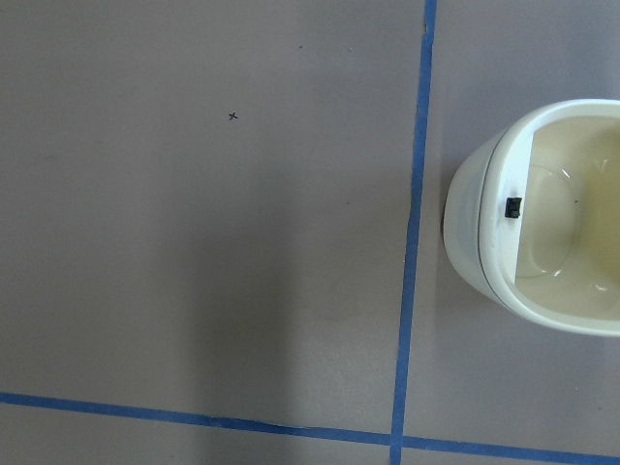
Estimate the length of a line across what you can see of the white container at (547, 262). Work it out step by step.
Actual span ≈ 11.7 cm
Edges: (531, 112), (531, 320)
Span in pixels = 320 - 112 = 208 px
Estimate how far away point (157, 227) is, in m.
0.408
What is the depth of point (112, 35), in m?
0.408
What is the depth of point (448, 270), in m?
0.392
